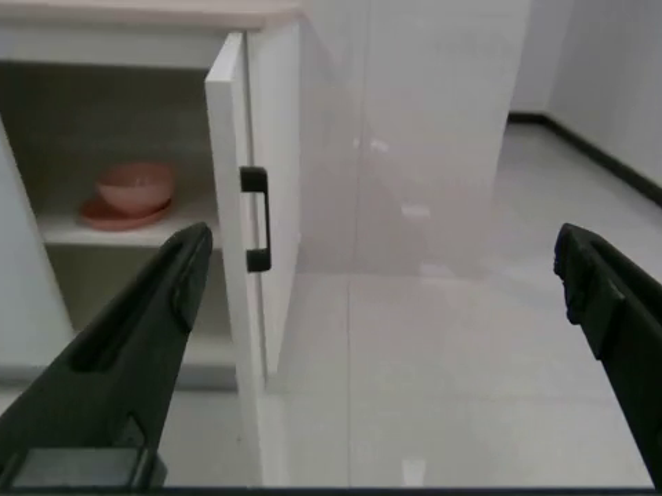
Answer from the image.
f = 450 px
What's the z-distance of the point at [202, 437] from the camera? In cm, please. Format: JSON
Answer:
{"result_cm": 92.9}
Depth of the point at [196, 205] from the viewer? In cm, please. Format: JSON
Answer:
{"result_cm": 91.4}
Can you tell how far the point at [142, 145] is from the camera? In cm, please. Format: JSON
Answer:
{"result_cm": 119.8}
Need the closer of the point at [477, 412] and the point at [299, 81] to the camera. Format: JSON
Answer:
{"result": "point at [477, 412]"}
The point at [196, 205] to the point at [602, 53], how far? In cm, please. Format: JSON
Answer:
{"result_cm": 232.5}
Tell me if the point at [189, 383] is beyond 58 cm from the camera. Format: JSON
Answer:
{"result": true}
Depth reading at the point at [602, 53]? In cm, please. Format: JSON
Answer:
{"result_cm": 223.8}
